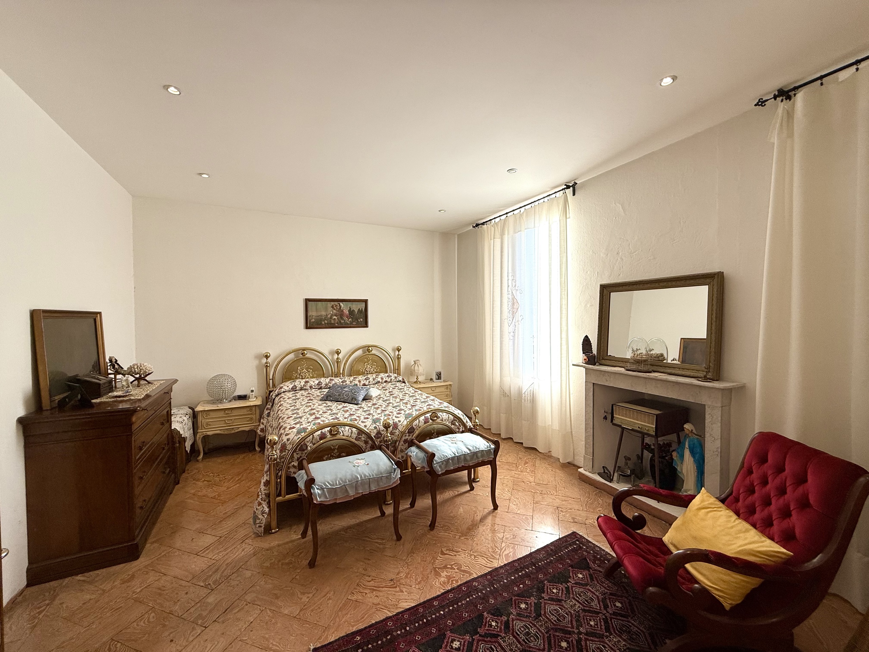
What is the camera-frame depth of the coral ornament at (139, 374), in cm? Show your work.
Opposite edges: (124, 370), (153, 370)
Real span across the view ≈ 23.8 cm
Span in pixels = 153 - 124 = 29 px
Focal length ≈ 350 px
Depth = focal length · real span / span in pixels = 350 · 23.8 / 29 = 287.2 cm
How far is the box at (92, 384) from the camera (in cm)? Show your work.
Opposite edges: (76, 383), (112, 383)
Real span across the view ≈ 26.3 cm
Span in pixels = 112 - 76 = 36 px
Depth = focal length · real span / span in pixels = 350 · 26.3 / 36 = 255.7 cm
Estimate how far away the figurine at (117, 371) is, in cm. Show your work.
Opposite edges: (107, 358), (117, 386)
Real span across the view ≈ 23.3 cm
Span in pixels = √((117 - 107)² + (386 - 358)²) = 30 px
Depth = focal length · real span / span in pixels = 350 · 23.3 / 30 = 271.8 cm
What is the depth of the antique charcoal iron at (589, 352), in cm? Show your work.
Opposite edges: (586, 335), (590, 364)
Real span across the view ≈ 27.7 cm
Span in pixels = √((590 - 586)² + (364 - 335)²) = 29 px
Depth = focal length · real span / span in pixels = 350 · 27.7 / 29 = 334.3 cm
